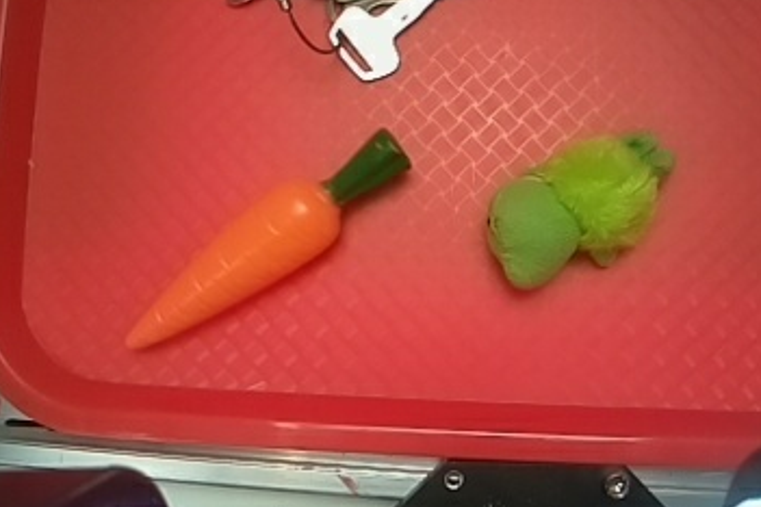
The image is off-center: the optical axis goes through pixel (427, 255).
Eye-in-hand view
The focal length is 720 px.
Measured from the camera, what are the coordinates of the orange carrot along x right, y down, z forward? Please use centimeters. (-5.9, -0.6, 25.6)
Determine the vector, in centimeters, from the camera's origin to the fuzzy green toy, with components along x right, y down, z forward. (5.3, -1.8, 25.5)
